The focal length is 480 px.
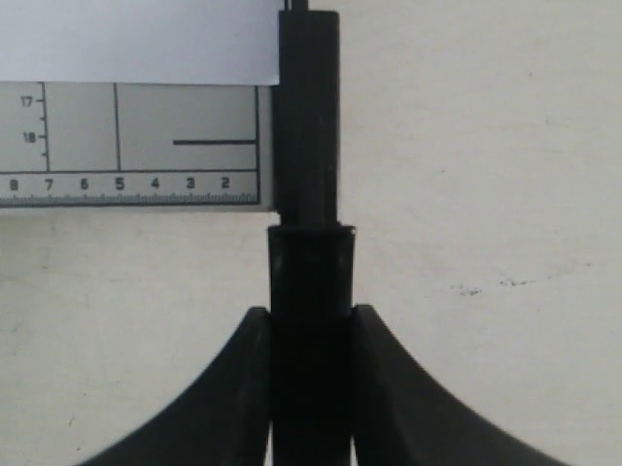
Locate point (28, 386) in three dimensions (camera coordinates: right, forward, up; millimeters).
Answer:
(-106, 186, -70)

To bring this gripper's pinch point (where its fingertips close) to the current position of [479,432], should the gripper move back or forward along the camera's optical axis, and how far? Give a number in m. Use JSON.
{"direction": "back", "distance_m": 0.053}

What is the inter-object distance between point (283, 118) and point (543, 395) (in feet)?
0.492

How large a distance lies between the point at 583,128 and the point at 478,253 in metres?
0.058

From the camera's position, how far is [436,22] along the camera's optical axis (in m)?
0.170

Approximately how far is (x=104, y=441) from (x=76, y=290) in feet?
0.199

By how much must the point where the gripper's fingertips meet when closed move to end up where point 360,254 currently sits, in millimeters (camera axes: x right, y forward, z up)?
(20, 59, 16)

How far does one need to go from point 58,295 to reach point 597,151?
0.205m

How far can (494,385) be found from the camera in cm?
18.5

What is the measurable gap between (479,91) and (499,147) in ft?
0.069

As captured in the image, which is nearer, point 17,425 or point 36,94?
point 36,94

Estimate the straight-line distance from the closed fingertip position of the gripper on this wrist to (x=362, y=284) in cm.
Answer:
6.4

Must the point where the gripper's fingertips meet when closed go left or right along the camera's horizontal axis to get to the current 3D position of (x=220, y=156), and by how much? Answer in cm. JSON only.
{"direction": "left", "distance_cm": 2.5}

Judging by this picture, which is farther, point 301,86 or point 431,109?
point 431,109

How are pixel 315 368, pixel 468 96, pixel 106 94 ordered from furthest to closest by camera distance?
pixel 468 96 > pixel 106 94 > pixel 315 368

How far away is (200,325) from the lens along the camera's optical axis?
0.183m

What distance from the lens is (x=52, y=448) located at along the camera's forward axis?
189mm

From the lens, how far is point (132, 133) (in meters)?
0.138

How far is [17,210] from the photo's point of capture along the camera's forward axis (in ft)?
0.466

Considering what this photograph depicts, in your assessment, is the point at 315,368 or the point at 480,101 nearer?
the point at 315,368

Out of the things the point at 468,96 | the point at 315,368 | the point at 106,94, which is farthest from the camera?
the point at 468,96

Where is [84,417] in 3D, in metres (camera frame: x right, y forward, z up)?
(-0.086, 0.188, -0.082)

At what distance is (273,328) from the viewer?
4.12 inches

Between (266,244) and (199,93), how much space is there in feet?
0.212

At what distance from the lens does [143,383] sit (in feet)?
0.610

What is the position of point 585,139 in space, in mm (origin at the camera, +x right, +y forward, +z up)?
(100, 174, 24)

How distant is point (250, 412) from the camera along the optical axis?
73 millimetres
